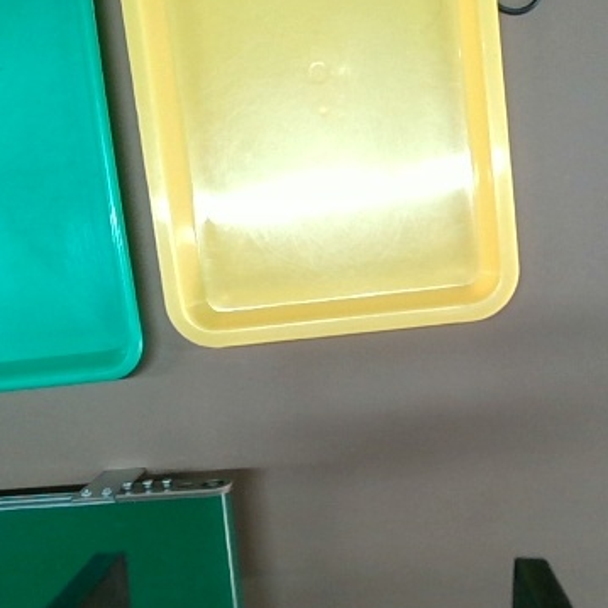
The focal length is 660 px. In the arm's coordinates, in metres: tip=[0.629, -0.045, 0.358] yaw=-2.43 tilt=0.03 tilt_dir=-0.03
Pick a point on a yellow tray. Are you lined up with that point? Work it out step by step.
Yellow tray: at (319, 85)
Going straight down, the gripper lands at: (363, 367)
Gap right in the picture ≈ -0.031 m
Gap up in the picture ≈ 0.217 m
Picture right, in the arm's axes = (cos(yaw), sin(yaw)) = (cos(-2.43), sin(-2.43)) = (-0.757, -0.653)
Picture up, in the arm's axes = (-sin(yaw), cos(yaw)) = (0.653, -0.757)
Move = gap right · picture right + gap up · picture up = -0.031 · (-0.757, -0.653) + 0.217 · (0.653, -0.757) = (0.165, -0.144) m
New position = tip + move = (0.629, -0.045) + (0.165, -0.144) = (0.794, -0.189) m
Distance to move = √(0.165² + (-0.144)²) = 0.219 m
Lined up (within 0.02 m)? 0.219 ≥ 0.02, so no
